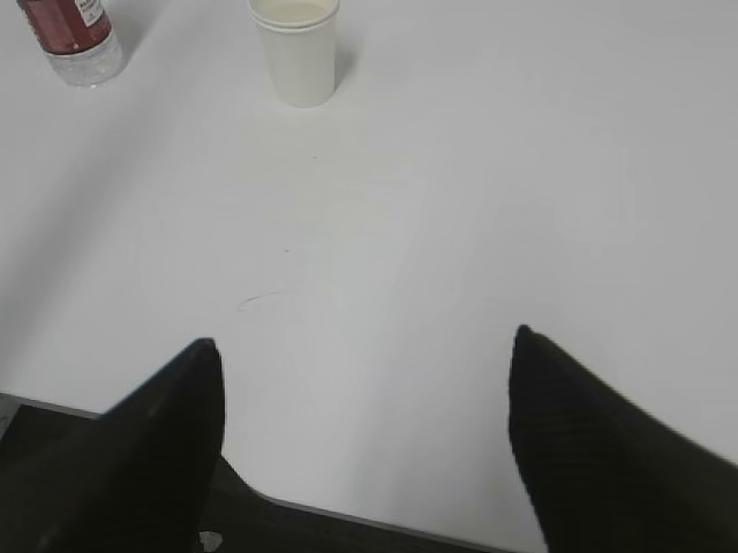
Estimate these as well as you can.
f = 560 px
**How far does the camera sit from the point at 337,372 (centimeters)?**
35.6 cm

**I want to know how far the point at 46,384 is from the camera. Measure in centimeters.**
35.3 cm

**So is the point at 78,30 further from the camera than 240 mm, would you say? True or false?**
true

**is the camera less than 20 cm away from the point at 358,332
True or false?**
false

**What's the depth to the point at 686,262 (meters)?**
0.402 m

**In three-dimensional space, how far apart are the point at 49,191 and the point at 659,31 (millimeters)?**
572 mm

